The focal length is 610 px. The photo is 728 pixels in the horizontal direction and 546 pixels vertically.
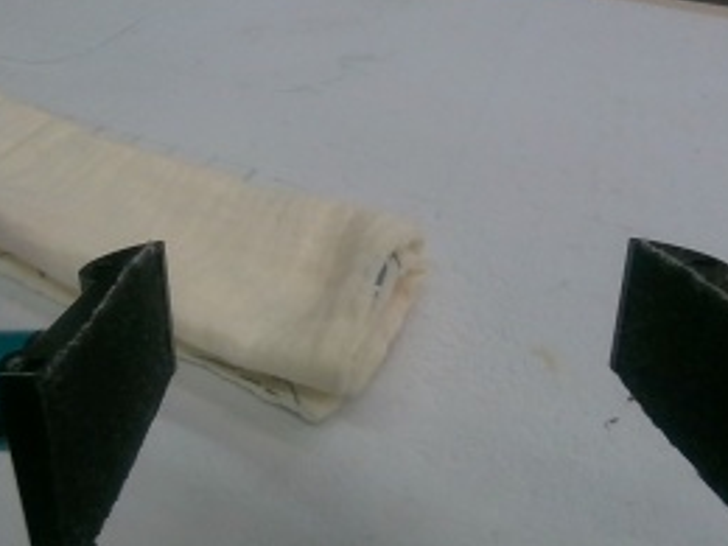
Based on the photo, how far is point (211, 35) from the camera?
0.333 metres

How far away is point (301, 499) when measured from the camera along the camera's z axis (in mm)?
153

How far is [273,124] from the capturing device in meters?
0.272

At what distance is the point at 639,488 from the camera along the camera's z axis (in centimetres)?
16.1

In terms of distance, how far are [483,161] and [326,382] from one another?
14.5 centimetres

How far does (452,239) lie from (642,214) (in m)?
0.078

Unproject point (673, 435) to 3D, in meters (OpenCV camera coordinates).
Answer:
(0.045, 0.023, 0.091)

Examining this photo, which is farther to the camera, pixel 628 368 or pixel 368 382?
pixel 368 382

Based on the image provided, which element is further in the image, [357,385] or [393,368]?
[393,368]

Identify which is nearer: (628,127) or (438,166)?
(438,166)

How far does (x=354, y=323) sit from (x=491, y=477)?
0.053 meters

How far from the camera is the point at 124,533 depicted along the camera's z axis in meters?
0.144

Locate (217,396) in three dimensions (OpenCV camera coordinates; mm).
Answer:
(-42, 35, 172)

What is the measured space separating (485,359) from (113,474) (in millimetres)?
129

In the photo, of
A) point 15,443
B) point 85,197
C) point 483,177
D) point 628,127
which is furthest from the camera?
point 628,127

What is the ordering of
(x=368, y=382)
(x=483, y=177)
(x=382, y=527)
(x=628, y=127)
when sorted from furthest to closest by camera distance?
1. (x=628, y=127)
2. (x=483, y=177)
3. (x=368, y=382)
4. (x=382, y=527)

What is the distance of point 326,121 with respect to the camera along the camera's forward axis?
0.902 ft

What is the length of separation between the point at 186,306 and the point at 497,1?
0.309 m

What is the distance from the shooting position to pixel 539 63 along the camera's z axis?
1.067 feet

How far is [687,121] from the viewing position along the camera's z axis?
0.291m

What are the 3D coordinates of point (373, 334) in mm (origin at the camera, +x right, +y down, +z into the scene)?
(2, 17, 168)

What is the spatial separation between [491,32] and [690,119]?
0.392ft

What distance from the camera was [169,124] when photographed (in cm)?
26.8
